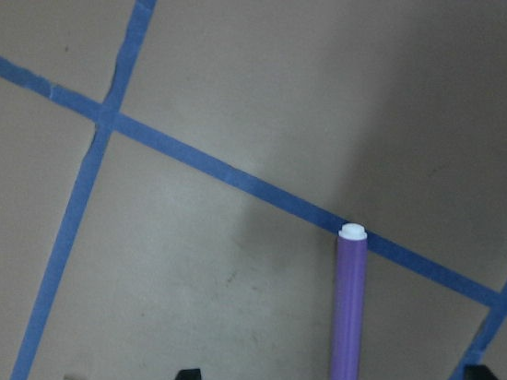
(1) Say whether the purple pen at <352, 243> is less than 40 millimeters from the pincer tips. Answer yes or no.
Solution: no
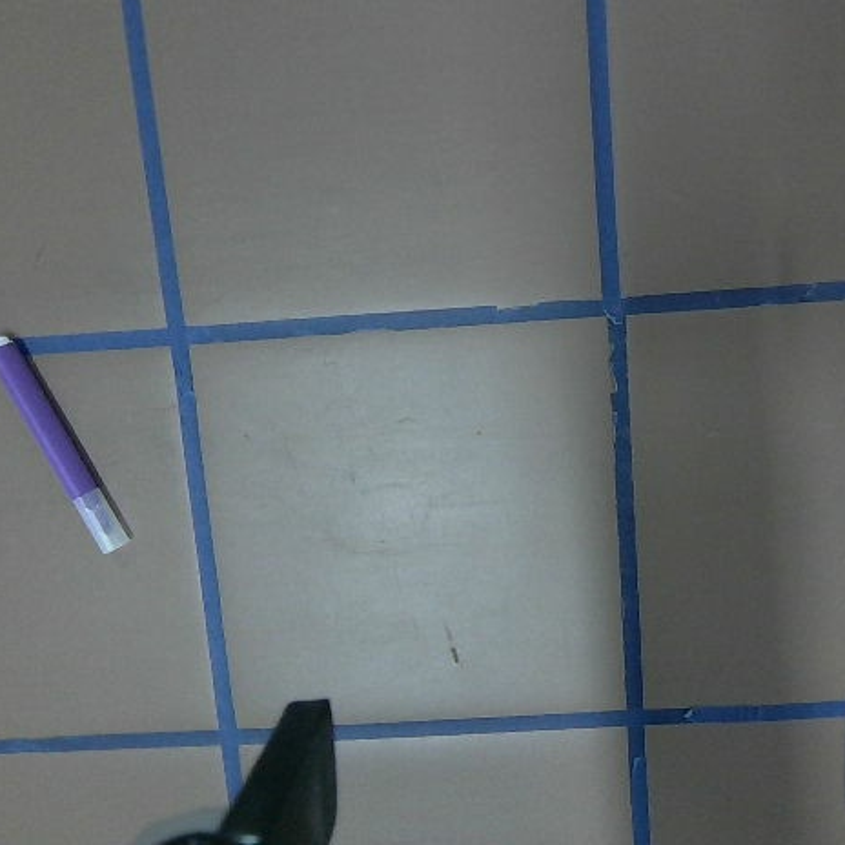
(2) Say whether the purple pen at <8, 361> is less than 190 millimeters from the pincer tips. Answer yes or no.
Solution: no
